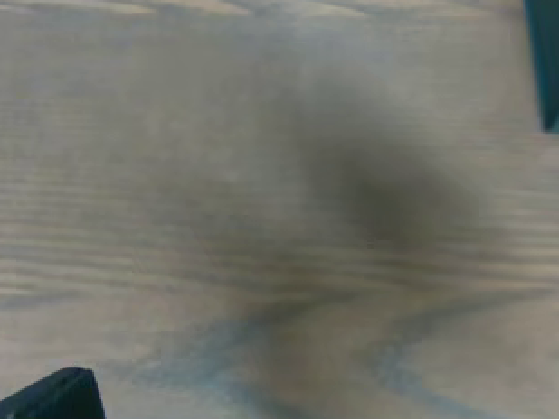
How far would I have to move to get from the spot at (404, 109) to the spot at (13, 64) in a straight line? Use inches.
About 9.2 inches.
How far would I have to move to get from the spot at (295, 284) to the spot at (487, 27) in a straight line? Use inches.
About 8.1 inches.
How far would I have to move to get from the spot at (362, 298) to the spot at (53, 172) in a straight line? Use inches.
About 7.2 inches.
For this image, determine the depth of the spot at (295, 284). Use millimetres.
About 307 millimetres.
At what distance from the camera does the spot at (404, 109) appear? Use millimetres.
About 341 millimetres.
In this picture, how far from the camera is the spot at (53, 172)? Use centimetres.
About 34.3 centimetres.
